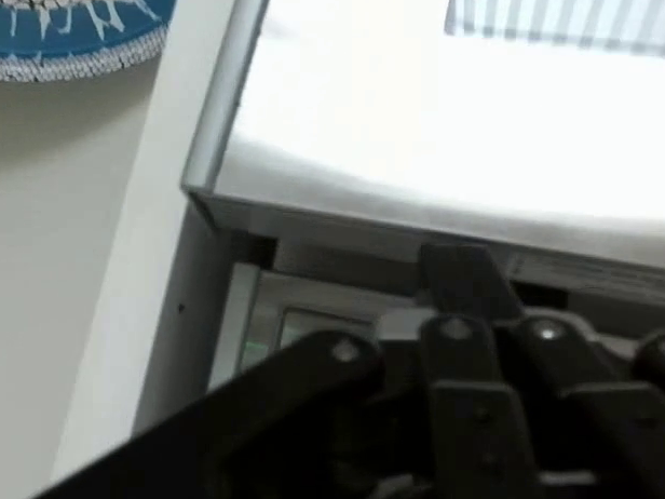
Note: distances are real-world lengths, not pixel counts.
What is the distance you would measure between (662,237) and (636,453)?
0.350 ft

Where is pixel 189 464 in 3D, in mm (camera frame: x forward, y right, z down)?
(95, -17, 26)

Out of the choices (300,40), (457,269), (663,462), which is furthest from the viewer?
(300,40)

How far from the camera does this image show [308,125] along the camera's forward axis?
0.201 meters

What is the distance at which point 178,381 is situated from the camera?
22.4 centimetres

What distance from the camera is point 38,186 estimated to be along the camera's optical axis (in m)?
0.632

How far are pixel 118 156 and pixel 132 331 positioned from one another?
0.442 m

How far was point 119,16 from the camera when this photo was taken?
0.619 m

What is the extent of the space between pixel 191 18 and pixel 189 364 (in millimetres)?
101

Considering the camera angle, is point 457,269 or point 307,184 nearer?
point 457,269

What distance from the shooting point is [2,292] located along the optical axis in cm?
61.8

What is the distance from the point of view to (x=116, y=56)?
2.010 ft

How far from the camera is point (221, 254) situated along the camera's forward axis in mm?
238

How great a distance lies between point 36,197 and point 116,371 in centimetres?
46.5

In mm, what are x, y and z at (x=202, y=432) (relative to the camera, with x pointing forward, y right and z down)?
(101, -17, 23)

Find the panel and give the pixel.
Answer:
(300, 309)

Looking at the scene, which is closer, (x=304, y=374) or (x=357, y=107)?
(x=304, y=374)

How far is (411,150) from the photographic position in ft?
0.649
